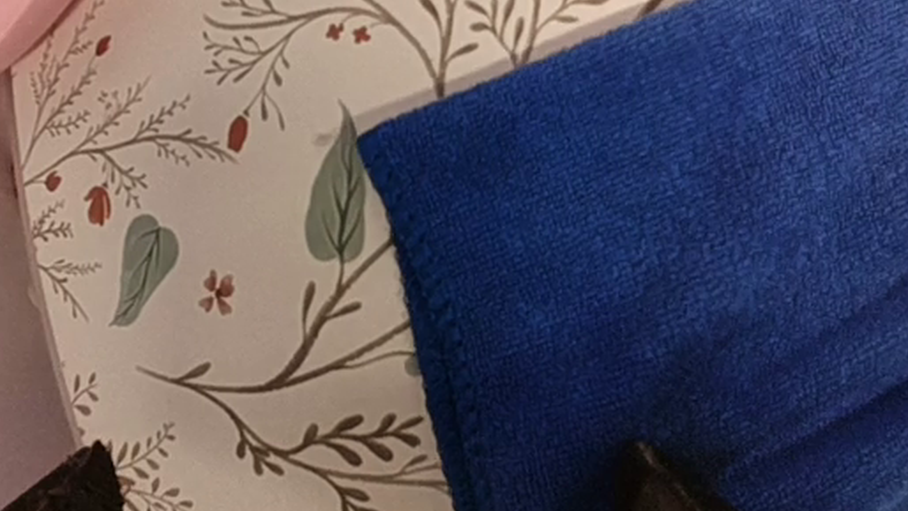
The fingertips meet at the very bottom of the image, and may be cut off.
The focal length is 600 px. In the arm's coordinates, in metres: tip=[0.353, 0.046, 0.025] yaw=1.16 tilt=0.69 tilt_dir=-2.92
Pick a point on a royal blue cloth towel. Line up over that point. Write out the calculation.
Royal blue cloth towel: pixel (666, 230)
Spot straight below the gripper: (417, 448)
Gap right in the picture ≈ 0.047 m
Gap up in the picture ≈ 0.042 m
Picture right, in the arm's axes = (cos(yaw), sin(yaw)) = (cos(1.16), sin(1.16)) = (0.399, 0.917)
Picture up, in the arm's axes = (-sin(yaw), cos(yaw)) = (-0.917, 0.399)
Move = gap right × picture right + gap up × picture up = 0.047 × (0.399, 0.917) + 0.042 × (-0.917, 0.399) = (-0.020, 0.060) m
Goal = tip + move = (0.353, 0.046) + (-0.020, 0.060) = (0.333, 0.106) m
Distance to move = √((-0.020)² + 0.060²) = 0.063 m
Lined up before the move (within 0.02 m)? 0.063 ≥ 0.02, so no
